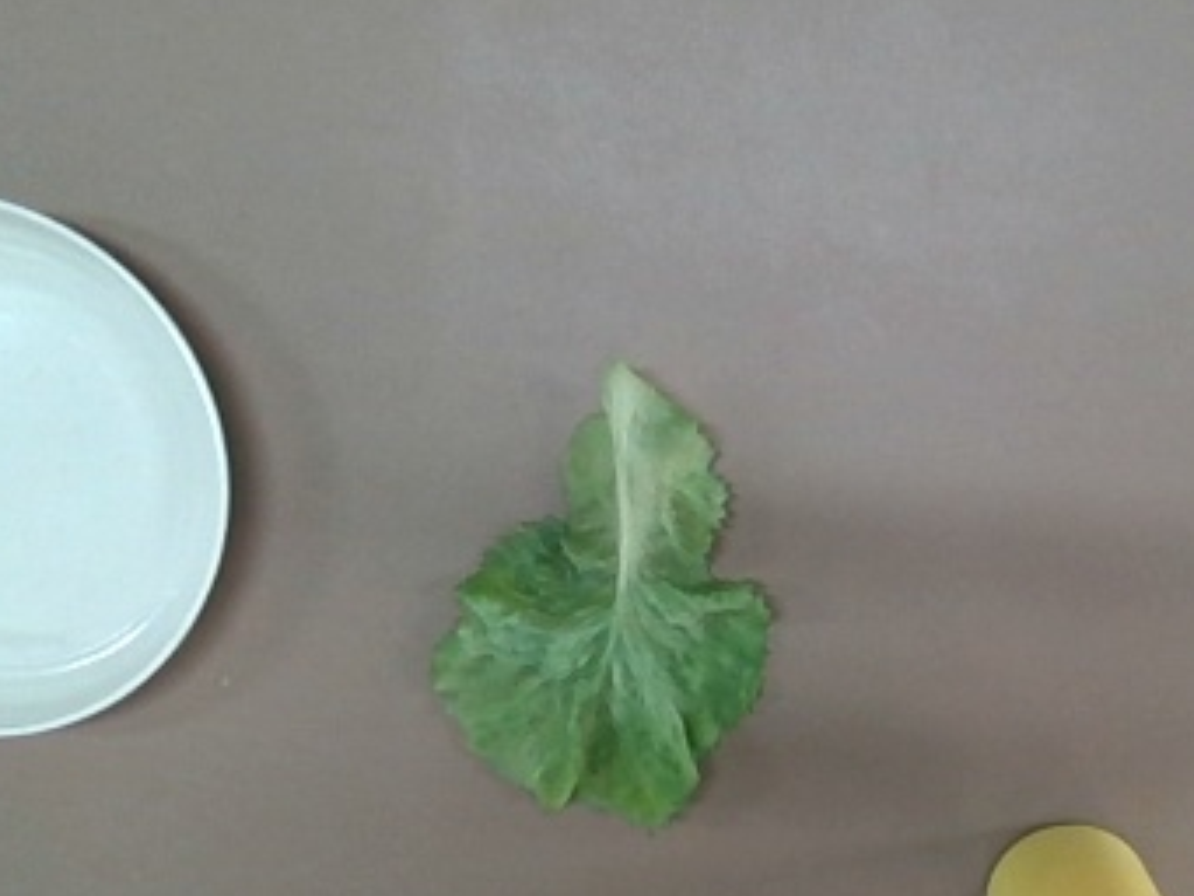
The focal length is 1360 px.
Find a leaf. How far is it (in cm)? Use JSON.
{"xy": [597, 666], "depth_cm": 50.5}
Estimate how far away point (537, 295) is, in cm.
49.7
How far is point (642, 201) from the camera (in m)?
0.491
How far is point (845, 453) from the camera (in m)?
0.505
